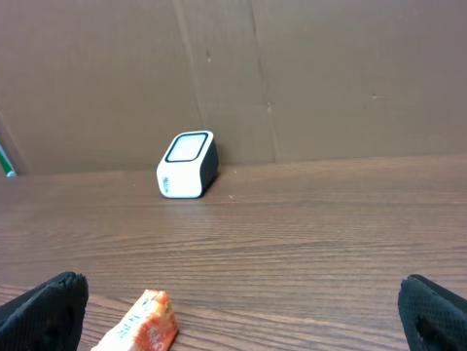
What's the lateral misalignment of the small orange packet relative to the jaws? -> left: 8.9 cm
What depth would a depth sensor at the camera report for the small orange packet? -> approximately 26.7 cm
